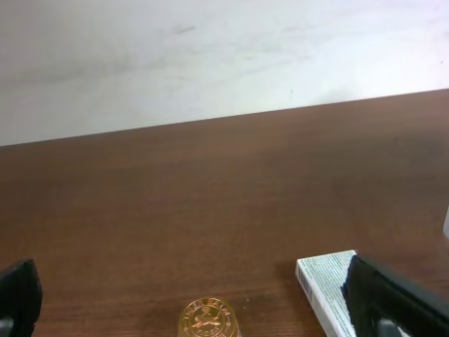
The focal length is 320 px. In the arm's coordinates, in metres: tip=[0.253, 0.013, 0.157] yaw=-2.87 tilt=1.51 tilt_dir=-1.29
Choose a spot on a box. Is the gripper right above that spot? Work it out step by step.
Box: pixel (326, 290)
Going straight down, the gripper lands: below the image
Offset right in the image ≈ 0.080 m
Offset up in the image ≈ 0.093 m
Image right, in the arm's axes = (cos(yaw), sin(yaw)) = (cos(-2.87), sin(-2.87)) = (-0.963, -0.268)
Image up, in the arm's axes = (-sin(yaw), cos(yaw)) = (0.268, -0.963)
Move = offset right · image right + offset up · image up = 0.080 · (-0.963, -0.268) + 0.093 · (0.268, -0.963) = (-0.052, -0.111) m
New position = tip + move = (0.253, 0.013) + (-0.052, -0.111) = (0.201, -0.098) m
Length of the move = √((-0.052)² + (-0.111)²) = 0.123 m
Lined up (within 0.02 m)? 0.123 ≥ 0.02, so no
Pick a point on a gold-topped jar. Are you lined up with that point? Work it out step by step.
Gold-topped jar: pixel (207, 320)
Going straight down, the gripper lands: below the image
Offset right in the image ≈ -0.008 m
Offset up in the image ≈ 0.059 m
Image right, in the arm's axes = (cos(yaw), sin(yaw)) = (cos(-2.87), sin(-2.87)) = (-0.963, -0.268)
Image up, in the arm's axes = (-sin(yaw), cos(yaw)) = (0.268, -0.963)
Move = offset right · image right + offset up · image up = -0.008 · (-0.963, -0.268) + 0.059 · (0.268, -0.963) = (0.024, -0.055) m
New position = tip + move = (0.253, 0.013) + (0.024, -0.055) = (0.277, -0.042) m
Length of the move = √(0.024² + (-0.055)²) = 0.060 m
Lined up (within 0.02 m)? 0.060 ≥ 0.02, so no
